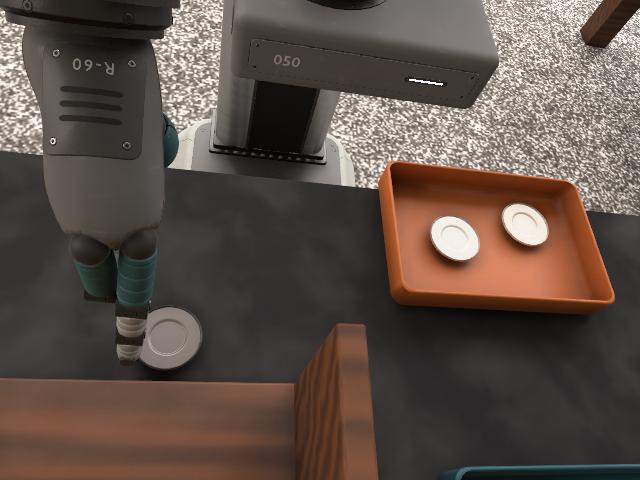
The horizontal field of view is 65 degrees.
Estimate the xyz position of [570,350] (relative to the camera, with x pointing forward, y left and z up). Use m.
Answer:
(0.400, -0.198, -0.087)

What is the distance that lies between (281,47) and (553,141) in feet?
4.812

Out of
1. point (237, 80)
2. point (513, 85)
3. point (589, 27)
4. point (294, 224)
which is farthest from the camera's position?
point (589, 27)

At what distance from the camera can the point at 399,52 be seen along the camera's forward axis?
529 millimetres

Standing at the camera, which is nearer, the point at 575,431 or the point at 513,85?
the point at 575,431

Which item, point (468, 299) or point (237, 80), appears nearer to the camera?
point (468, 299)

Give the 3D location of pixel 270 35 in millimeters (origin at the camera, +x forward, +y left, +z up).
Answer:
(505, 49, 204)

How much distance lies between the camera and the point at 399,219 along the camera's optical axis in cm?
42.2

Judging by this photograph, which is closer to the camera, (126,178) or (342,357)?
(126,178)

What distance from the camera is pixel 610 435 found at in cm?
37.1

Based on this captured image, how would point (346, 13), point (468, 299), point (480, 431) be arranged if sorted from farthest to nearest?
point (346, 13)
point (468, 299)
point (480, 431)

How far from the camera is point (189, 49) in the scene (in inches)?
61.39

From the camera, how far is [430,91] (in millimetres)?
576

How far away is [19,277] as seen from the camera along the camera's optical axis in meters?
0.335

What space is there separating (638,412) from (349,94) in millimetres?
1373

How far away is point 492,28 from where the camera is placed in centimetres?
196.9

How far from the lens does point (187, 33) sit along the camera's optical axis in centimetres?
159.2

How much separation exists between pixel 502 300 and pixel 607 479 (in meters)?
0.138

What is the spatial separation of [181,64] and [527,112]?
116.6cm

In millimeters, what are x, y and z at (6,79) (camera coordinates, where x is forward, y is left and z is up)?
(1357, 839, 430)

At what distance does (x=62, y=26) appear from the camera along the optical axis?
6.55 inches

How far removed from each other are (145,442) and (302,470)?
0.094 meters

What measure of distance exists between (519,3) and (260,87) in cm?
164.7
